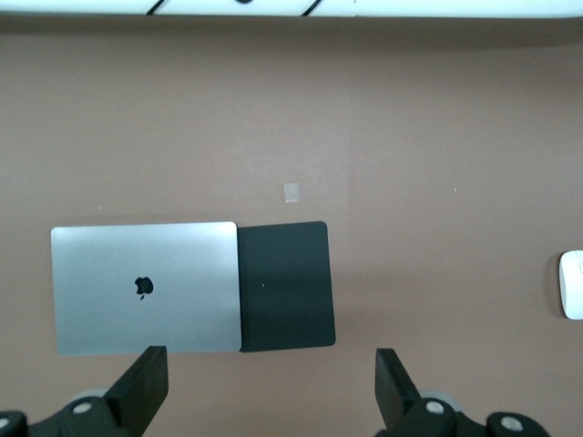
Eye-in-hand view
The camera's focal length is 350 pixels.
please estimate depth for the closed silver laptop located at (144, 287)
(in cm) 56.7 centimeters
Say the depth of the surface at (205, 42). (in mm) 569 millimeters
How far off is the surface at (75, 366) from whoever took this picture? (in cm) 58.5 centimeters
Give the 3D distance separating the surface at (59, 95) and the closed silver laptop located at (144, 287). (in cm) 34.4 centimeters
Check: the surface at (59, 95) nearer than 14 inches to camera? no
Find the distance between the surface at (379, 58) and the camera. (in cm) 56.8 centimeters
